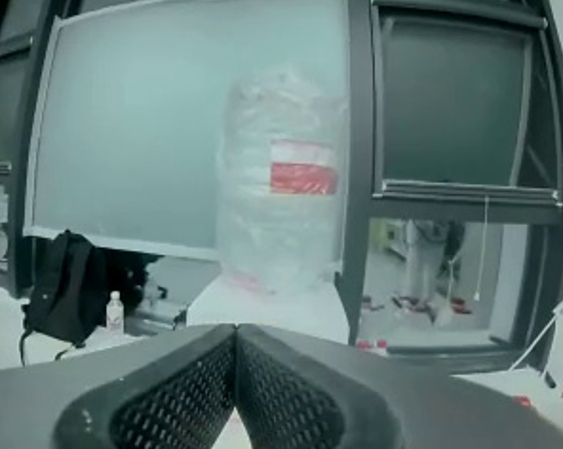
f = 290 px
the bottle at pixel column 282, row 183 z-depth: 53 cm
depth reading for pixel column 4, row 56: 115 cm
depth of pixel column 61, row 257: 108 cm
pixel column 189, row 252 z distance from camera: 121 cm
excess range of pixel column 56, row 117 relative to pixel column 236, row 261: 64 cm
